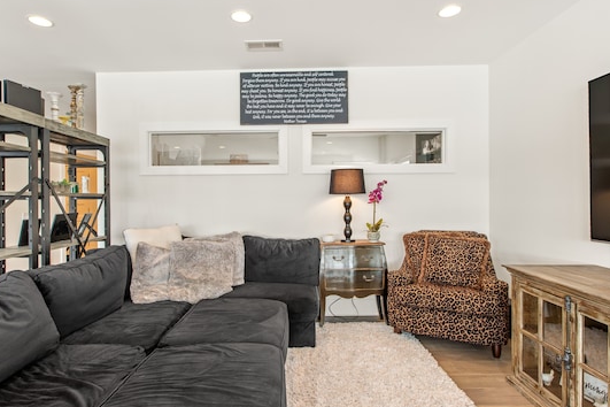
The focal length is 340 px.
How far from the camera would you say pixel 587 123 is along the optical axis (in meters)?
2.37

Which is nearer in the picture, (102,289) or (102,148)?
(102,289)

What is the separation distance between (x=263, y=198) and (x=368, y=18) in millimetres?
1900

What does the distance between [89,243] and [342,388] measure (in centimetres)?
250

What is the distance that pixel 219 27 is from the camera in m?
2.56

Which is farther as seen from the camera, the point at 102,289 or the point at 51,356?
the point at 102,289

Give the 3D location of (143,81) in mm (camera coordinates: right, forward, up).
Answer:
(-1707, 3466, 1285)

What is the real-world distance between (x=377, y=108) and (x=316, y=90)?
0.66 m

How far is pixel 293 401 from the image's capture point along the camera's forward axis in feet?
6.62

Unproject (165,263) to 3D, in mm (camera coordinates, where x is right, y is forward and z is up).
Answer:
(-1088, 2630, -467)

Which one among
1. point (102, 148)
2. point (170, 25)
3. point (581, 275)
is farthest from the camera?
point (102, 148)

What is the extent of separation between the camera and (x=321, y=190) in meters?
3.59

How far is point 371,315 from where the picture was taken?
360 cm

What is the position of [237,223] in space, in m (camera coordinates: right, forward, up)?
(-0.72, 3.56, -0.21)

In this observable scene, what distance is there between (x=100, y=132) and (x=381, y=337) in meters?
3.40

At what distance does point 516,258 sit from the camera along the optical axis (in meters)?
3.17

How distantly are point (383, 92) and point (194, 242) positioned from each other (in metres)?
2.38

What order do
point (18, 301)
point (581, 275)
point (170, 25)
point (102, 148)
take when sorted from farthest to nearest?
point (102, 148) > point (170, 25) > point (581, 275) > point (18, 301)

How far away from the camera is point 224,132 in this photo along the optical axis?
356 centimetres

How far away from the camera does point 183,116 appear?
3.51 meters

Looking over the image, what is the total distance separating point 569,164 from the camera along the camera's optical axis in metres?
2.54

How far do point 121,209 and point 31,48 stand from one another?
5.35 ft
